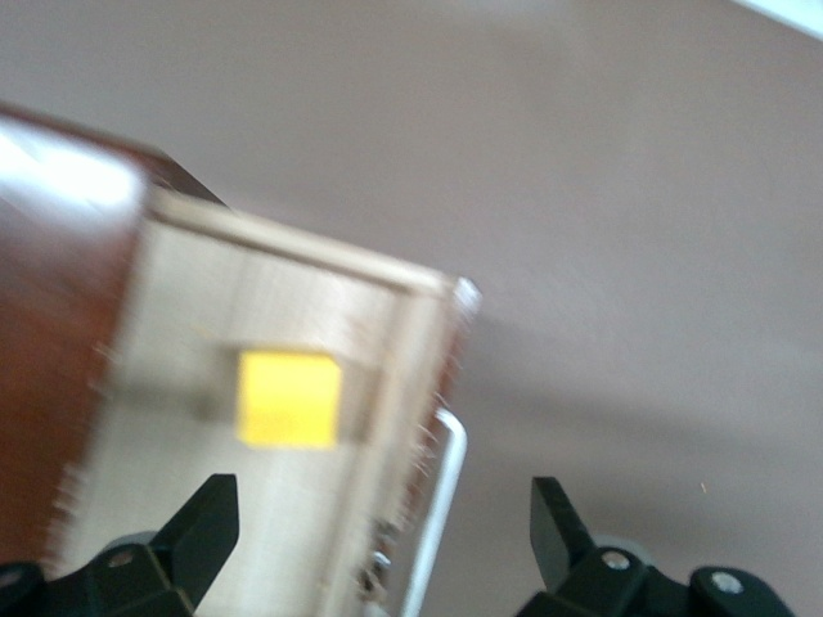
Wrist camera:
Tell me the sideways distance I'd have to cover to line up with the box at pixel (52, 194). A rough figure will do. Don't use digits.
Left six inches
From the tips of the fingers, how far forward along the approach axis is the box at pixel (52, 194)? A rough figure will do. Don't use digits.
Two inches
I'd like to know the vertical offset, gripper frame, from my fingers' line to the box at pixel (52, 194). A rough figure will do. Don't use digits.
Up four inches
